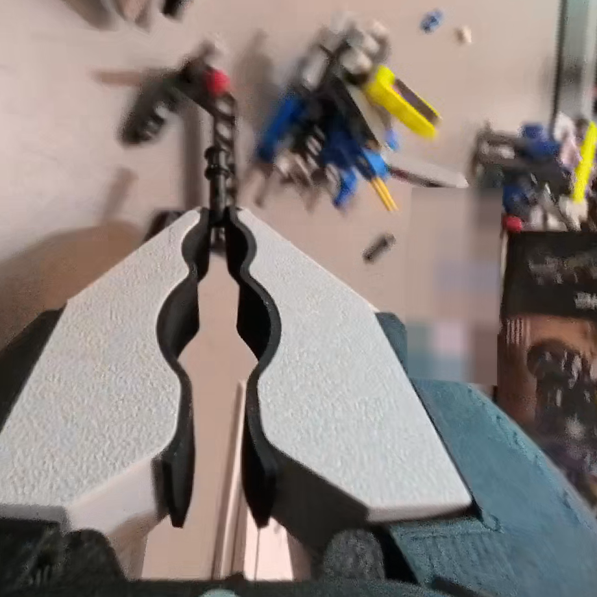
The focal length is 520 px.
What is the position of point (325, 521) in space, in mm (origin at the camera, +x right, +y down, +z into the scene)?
(3, 28, 72)

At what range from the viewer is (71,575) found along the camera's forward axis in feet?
0.183

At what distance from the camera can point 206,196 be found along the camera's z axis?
18.3 cm

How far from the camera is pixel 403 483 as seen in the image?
2.81 inches

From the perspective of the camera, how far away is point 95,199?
146 mm

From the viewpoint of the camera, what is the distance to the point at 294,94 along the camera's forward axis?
201mm

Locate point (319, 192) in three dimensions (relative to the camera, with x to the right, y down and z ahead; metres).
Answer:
(0.007, -0.050, 0.239)

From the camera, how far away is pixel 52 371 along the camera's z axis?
0.078m

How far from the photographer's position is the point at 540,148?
362 millimetres

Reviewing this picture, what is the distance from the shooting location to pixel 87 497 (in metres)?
0.063

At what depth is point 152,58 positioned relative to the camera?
0.157 meters

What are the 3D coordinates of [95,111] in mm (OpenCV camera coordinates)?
(-60, -56, 142)
